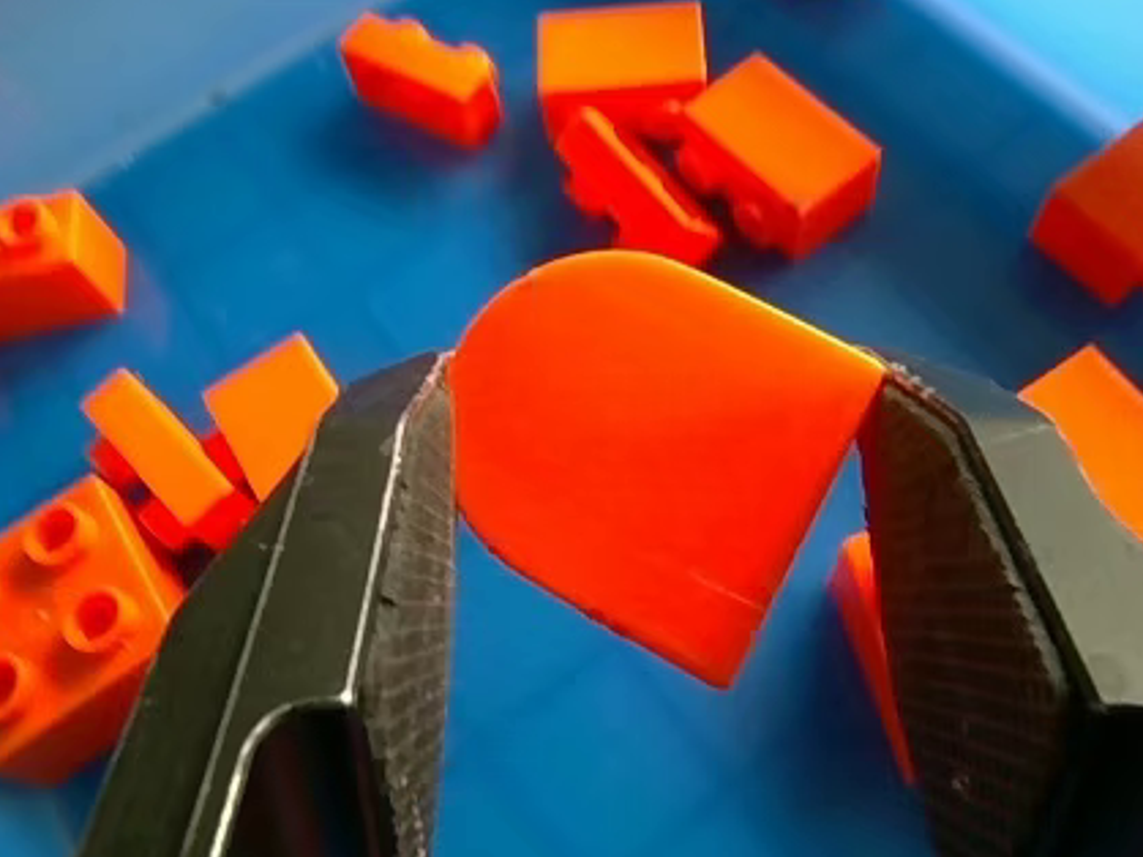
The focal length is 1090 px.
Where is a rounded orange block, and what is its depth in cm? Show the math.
Position in the image: (658, 427)
Edge pixels: (455, 352), (807, 528)
Apparent span = √((807 − 455)² + (528 − 352)²) = 394 px
Physical span ≈ 3.6 cm
Depth = focal length × physical span / apparent span = 1090 × 3.6 / 394 = 10.0 cm
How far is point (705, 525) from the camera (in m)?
0.095
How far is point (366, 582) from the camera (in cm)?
6.4
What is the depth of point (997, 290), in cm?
18.0
